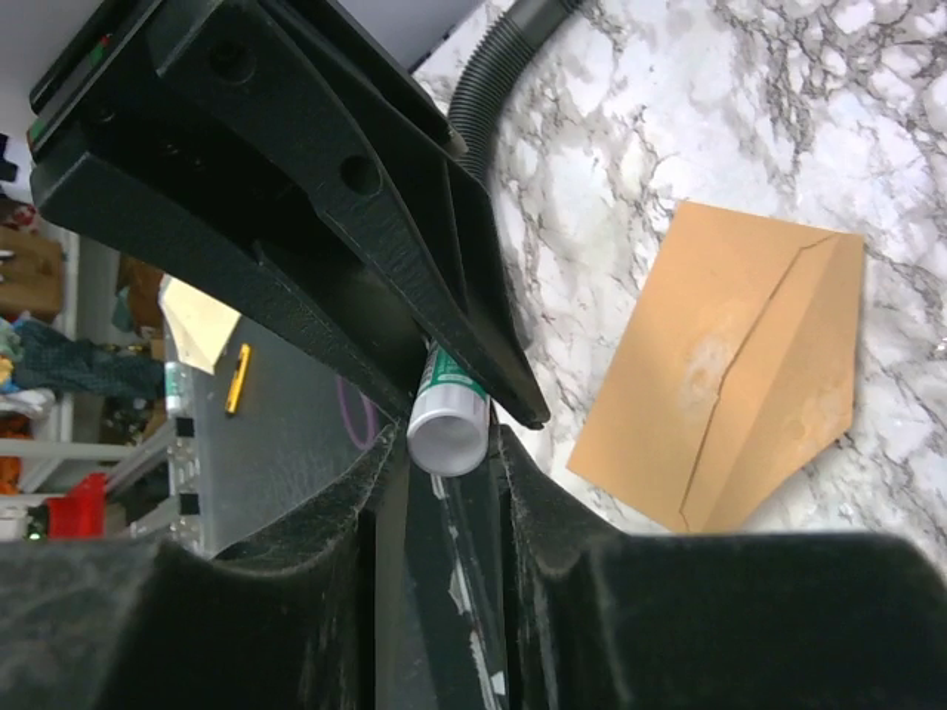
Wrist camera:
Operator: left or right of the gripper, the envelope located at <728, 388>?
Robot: Right
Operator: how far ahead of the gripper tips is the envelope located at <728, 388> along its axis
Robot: 15.3 centimetres
